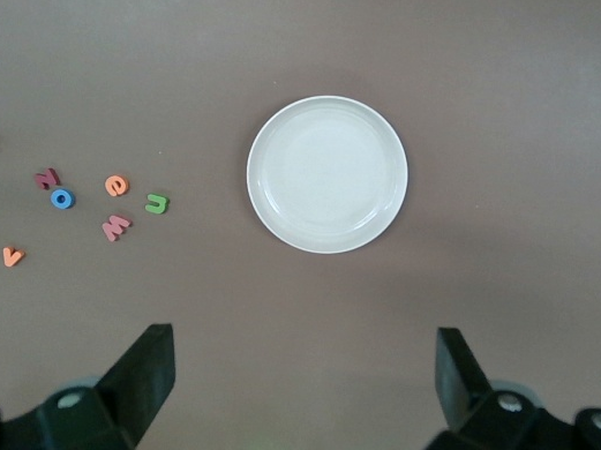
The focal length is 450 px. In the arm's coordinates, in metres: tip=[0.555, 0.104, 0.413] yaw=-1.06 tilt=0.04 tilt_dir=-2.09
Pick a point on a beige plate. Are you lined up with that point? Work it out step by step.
Beige plate: at (327, 174)
Going straight down, the gripper lands at: (319, 172)
Gap right in the image ~ 0.010 m
Gap up in the image ~ -0.003 m
Image right, in the arm's axes = (cos(yaw), sin(yaw)) = (cos(-1.06), sin(-1.06)) = (0.489, -0.872)
Image up, in the arm's axes = (-sin(yaw), cos(yaw)) = (0.872, 0.489)
Move = gap right * image right + gap up * image up = 0.010 * (0.489, -0.872) + (-0.003) * (0.872, 0.489) = (0.002, -0.010) m
Goal = tip + move = (0.555, 0.104) + (0.002, -0.010) = (0.557, 0.094) m
Length of the move = sqrt(0.002**2 + (-0.010)**2) = 0.010 m
Lined up (within 0.02 m)? 0.010 < 0.02, so yes
